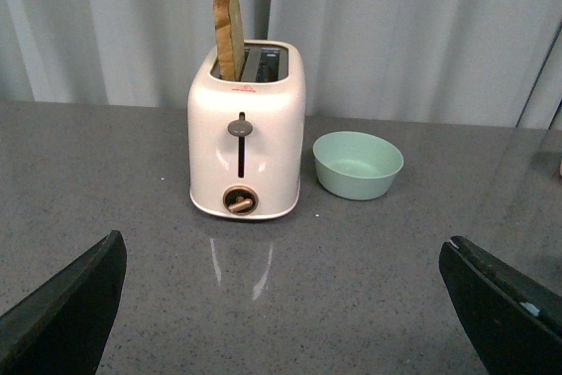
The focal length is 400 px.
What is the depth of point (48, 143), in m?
0.630
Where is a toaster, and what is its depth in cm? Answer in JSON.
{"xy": [246, 123], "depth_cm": 37.5}
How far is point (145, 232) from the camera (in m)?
0.453
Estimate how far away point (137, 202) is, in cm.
49.9
